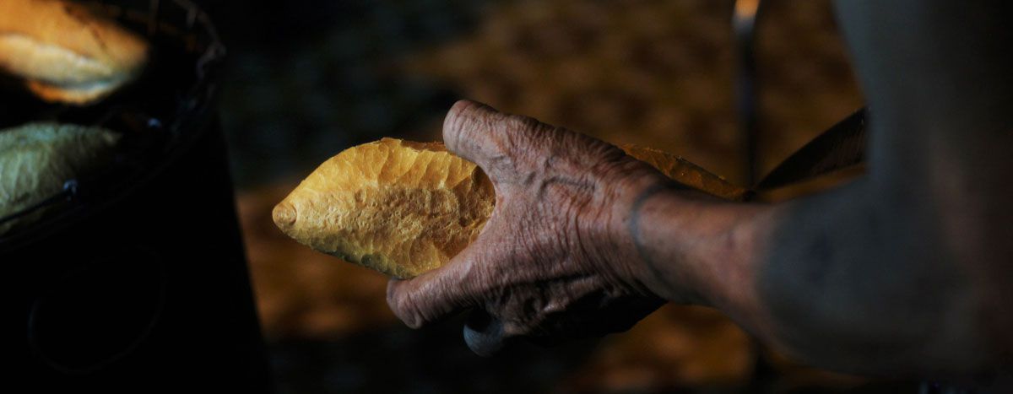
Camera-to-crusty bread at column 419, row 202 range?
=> 0.68 m.
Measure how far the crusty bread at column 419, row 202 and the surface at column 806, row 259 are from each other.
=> 0.25 m.
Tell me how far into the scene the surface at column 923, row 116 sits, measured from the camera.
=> 0.45 m.
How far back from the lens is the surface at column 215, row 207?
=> 0.91 m.
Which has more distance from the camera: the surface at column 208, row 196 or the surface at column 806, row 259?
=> The surface at column 208, row 196.
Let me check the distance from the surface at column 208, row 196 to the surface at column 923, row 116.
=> 0.55 m.
